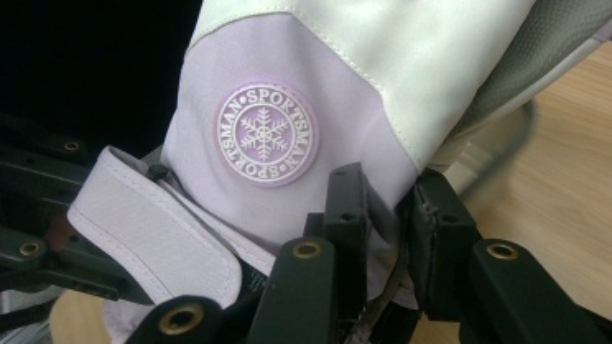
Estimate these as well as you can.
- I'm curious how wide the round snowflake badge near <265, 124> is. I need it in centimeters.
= 2.7
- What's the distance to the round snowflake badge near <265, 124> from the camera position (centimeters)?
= 9.4
